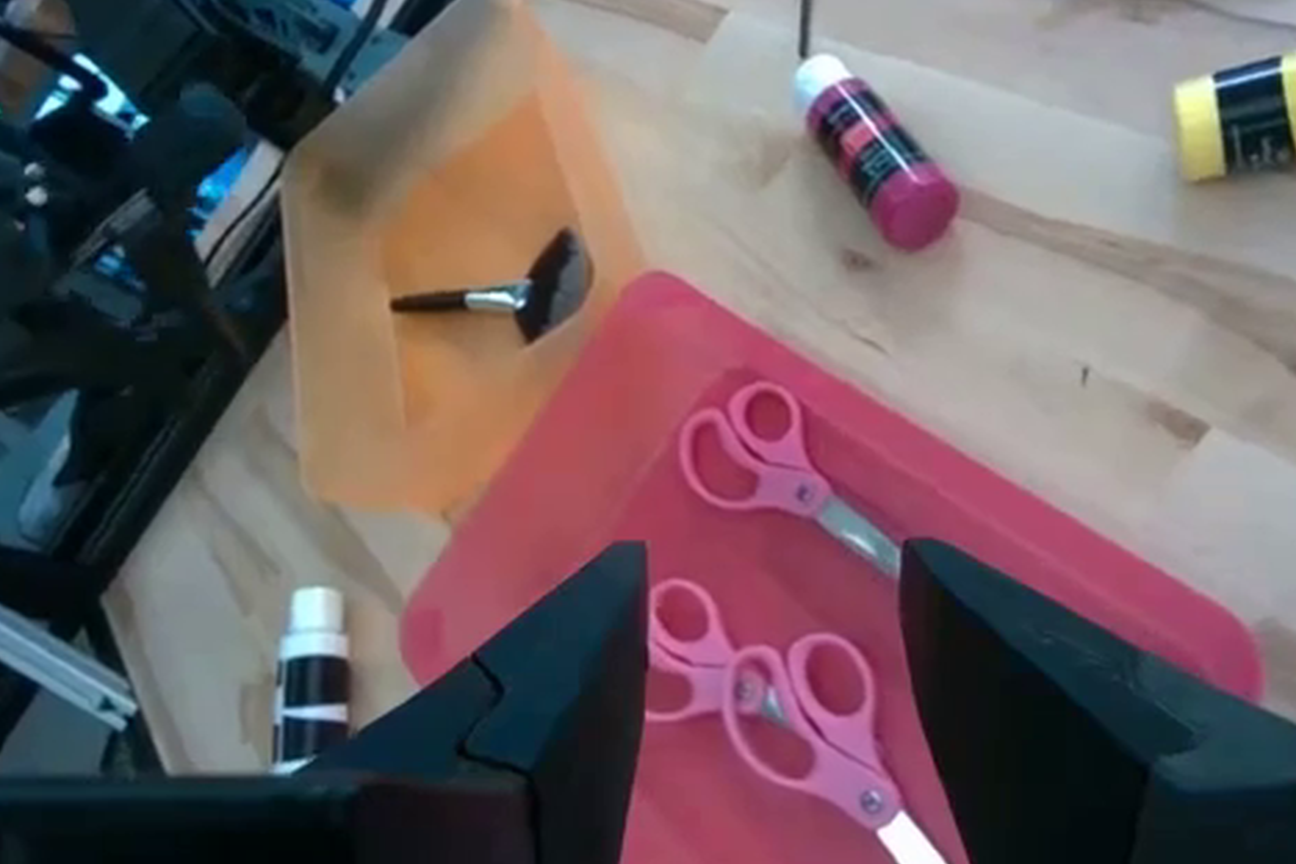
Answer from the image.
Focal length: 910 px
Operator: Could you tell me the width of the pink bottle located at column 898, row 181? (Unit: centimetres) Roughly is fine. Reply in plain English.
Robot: I'd estimate 3 cm.
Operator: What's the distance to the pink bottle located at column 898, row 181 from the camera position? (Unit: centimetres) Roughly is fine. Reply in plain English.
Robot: Roughly 35 cm from the viewpoint.
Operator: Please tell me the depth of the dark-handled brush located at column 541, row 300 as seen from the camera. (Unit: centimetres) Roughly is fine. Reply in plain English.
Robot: 47 cm from the camera.
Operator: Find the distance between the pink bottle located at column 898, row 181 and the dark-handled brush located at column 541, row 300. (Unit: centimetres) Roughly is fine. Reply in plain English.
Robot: 20 cm
